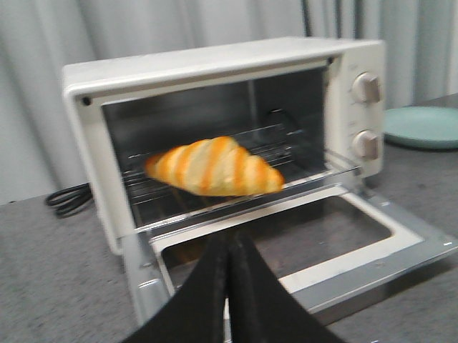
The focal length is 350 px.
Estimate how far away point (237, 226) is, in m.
0.380
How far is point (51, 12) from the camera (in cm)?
50.0
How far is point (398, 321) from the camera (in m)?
0.288
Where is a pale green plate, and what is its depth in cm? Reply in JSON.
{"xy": [425, 128], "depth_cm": 65.3}
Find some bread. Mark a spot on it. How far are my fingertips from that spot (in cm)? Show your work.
Where the fingertips would meet: pixel (228, 257), depth ≈ 11.6 cm
Bread: pixel (215, 167), depth ≈ 33.3 cm
Ahead = object depth − fingertip depth = 33.3 − 11.6 = 21.7 cm
Right of the fingertips ≈ -1.3 cm
Down from the fingertips ≈ -2.3 cm
Straight-line distance = √(ahead² + right² + down²) = √(21.7² + (-1.3)² + (-2.3)²) = 21.9 cm
